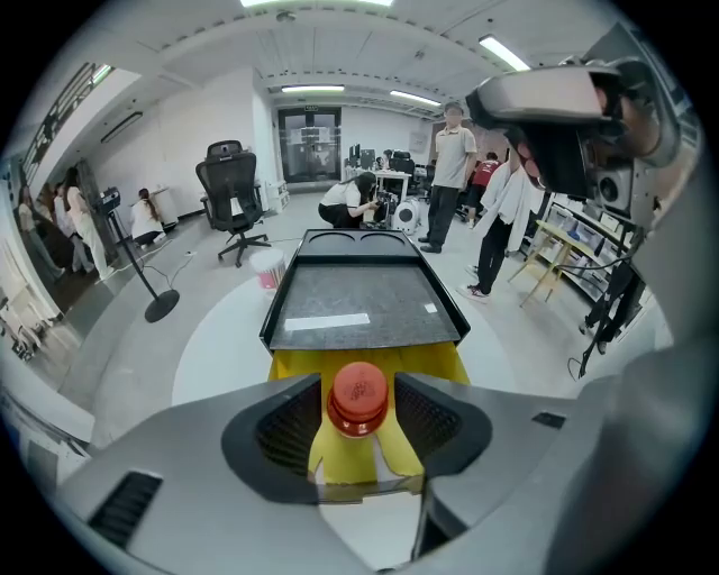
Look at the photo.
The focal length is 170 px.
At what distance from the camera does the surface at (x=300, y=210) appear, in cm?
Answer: Roughly 324.4 cm
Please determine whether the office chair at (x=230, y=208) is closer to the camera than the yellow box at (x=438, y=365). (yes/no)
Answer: No
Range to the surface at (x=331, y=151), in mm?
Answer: Roughly 4344 mm
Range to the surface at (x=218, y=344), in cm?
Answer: Roughly 20.8 cm
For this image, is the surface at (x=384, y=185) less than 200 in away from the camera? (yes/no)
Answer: Yes
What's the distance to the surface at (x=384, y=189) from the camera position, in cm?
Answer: Roughly 345.4 cm
